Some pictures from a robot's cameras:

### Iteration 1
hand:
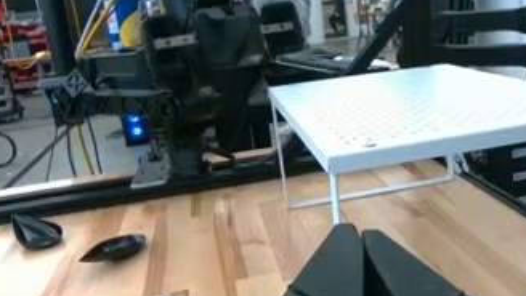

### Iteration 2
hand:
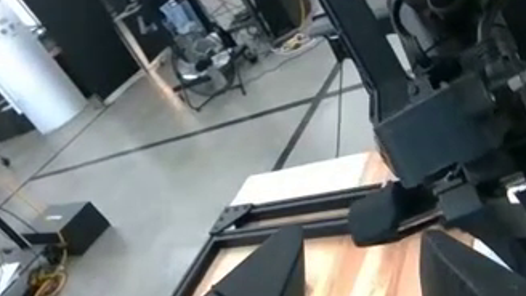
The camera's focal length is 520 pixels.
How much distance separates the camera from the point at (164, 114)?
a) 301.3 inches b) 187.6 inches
b
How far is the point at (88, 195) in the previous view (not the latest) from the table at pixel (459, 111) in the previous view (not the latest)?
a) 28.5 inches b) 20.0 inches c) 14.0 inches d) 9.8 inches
b
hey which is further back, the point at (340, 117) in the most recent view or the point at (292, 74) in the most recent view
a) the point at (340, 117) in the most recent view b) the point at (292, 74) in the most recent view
b
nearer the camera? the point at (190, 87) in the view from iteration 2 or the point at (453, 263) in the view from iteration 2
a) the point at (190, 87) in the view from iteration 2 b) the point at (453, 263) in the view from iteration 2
b
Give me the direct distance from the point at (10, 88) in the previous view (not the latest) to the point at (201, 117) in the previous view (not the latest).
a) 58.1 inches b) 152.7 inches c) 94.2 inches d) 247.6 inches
b
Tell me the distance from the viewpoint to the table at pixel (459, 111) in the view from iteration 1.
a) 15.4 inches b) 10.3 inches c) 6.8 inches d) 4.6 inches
a
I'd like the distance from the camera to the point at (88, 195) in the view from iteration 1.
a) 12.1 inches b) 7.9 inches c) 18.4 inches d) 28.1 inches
d
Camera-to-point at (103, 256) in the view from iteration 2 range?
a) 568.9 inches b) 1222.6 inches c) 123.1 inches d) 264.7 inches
c
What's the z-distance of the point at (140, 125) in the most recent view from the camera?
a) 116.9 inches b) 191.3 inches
b
